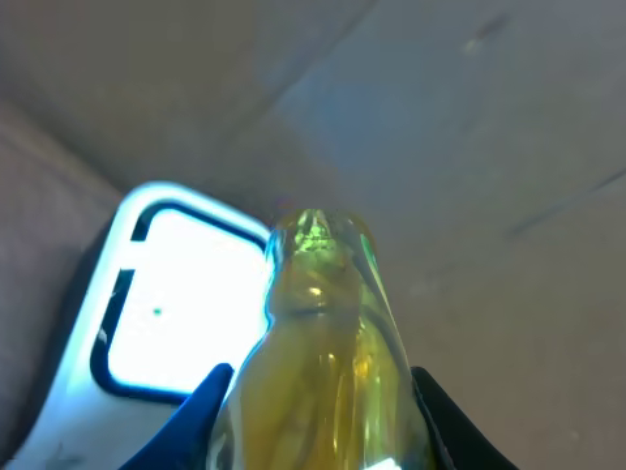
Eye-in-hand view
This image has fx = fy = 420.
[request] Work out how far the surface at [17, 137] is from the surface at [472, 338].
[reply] Approx. 12.6 inches.
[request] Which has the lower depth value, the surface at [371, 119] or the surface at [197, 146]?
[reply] The surface at [371, 119].
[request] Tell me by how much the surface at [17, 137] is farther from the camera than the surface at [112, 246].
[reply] Approx. 3.4 inches.
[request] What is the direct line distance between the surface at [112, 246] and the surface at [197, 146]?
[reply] Approx. 4.3 inches.
